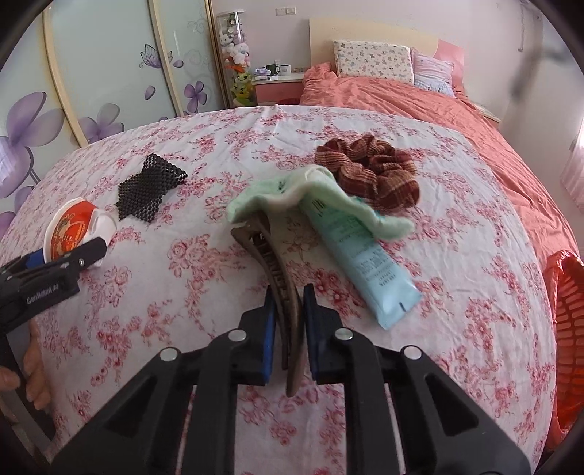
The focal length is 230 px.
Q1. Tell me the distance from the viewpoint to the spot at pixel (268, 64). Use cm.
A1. around 162.8 cm

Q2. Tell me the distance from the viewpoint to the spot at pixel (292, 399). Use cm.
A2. around 9.4 cm

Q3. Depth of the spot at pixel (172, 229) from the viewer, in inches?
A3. around 6.7 in

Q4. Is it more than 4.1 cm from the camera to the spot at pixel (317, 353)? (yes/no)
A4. yes

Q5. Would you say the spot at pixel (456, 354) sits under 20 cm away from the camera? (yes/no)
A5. yes

